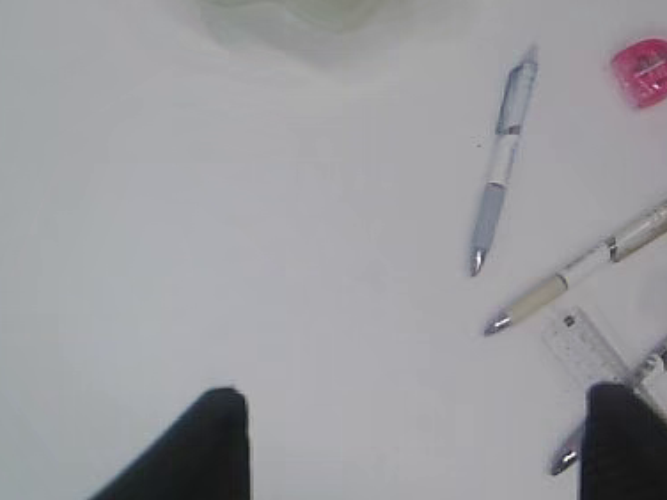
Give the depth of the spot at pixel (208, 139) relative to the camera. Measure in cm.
50.9 centimeters
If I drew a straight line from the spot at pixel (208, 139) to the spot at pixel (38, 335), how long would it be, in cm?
14.1 centimeters
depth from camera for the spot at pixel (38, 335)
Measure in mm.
480 millimeters
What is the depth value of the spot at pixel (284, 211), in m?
0.499 meters
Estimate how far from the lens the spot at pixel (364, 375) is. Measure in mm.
477 millimeters
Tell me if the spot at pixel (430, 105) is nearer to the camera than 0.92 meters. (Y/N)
Y
